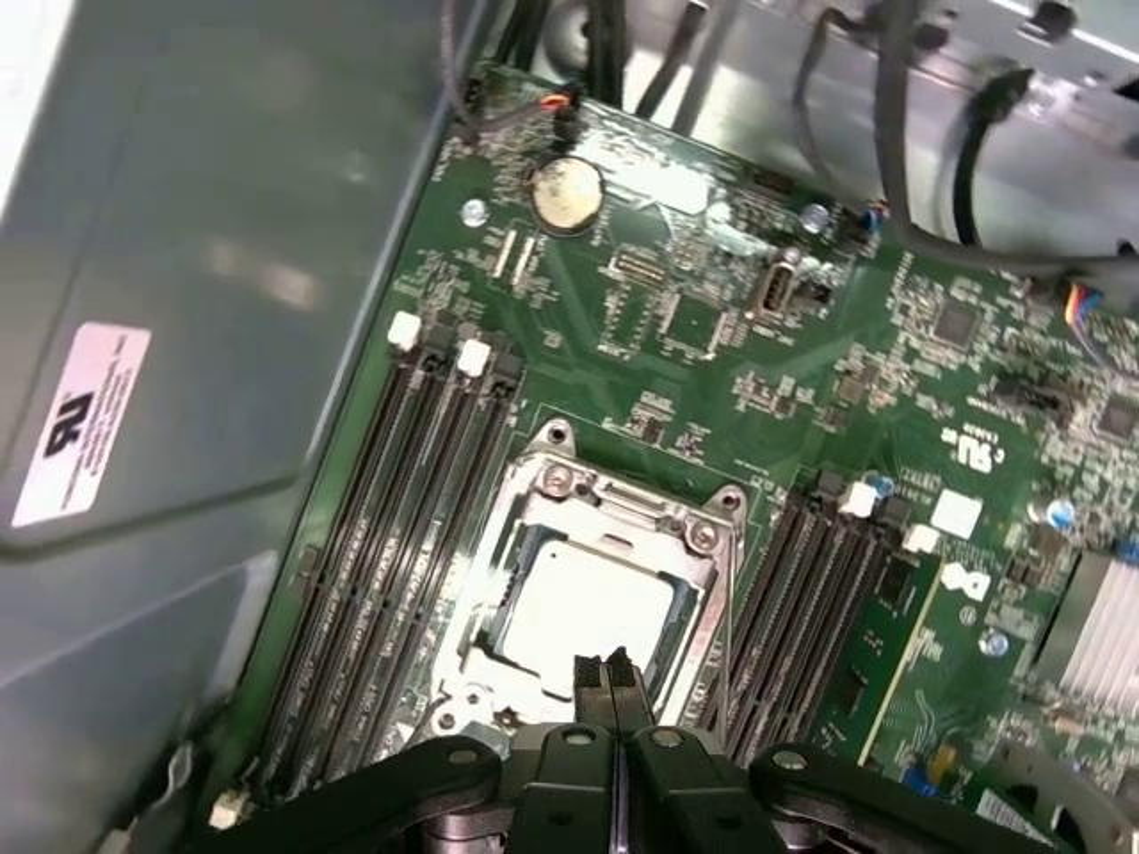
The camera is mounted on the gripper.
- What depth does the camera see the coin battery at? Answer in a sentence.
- In camera coordinates, the coin battery has a depth of 20.3 cm.
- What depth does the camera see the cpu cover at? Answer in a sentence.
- In camera coordinates, the cpu cover has a depth of 20.7 cm.
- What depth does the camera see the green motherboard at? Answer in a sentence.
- In camera coordinates, the green motherboard has a depth of 21.1 cm.
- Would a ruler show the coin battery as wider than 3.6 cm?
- No.
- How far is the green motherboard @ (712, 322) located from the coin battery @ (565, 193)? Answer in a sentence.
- The green motherboard and the coin battery sit about 5.8 cm from each other.
